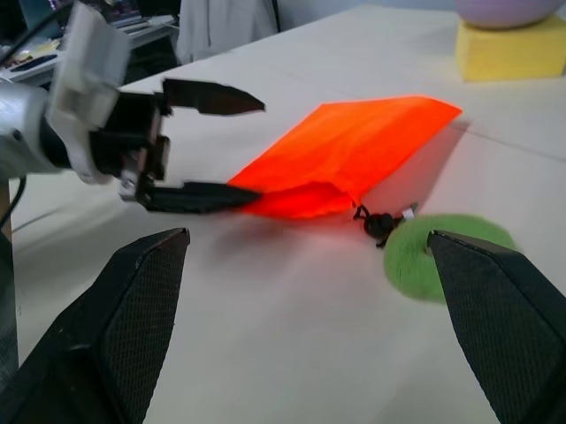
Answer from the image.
Q1. pixel (500, 83) vs pixel (407, 213), which is further away
A1. Pixel (500, 83).

Q2. What is the distance between the camera and pixel (319, 109) (centimetres)? No need to be exact. Don't use digits.
A2. Forty-one centimetres.

Q3. What's the camera's distance to pixel (430, 162) (centimetres)? No need to be exact. Don't use digits.
A3. Twenty-nine centimetres.

Q4. Estimate the true distance between pixel (221, 207) and pixel (68, 165). Answer in centimetres. No need to be exact. Don't use digits.
A4. Eleven centimetres.

